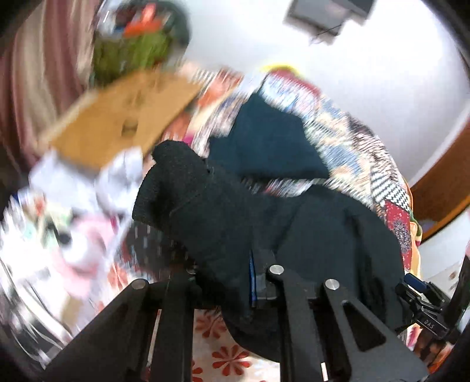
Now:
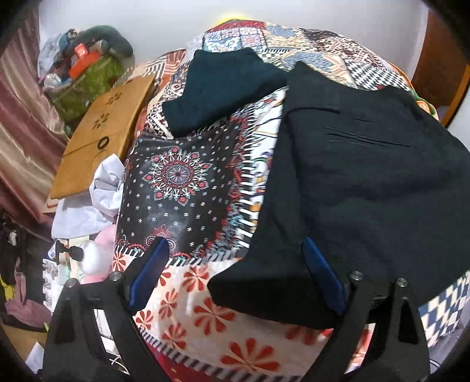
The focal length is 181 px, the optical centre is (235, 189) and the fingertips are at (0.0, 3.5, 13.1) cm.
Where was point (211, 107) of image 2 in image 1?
[253, 163]
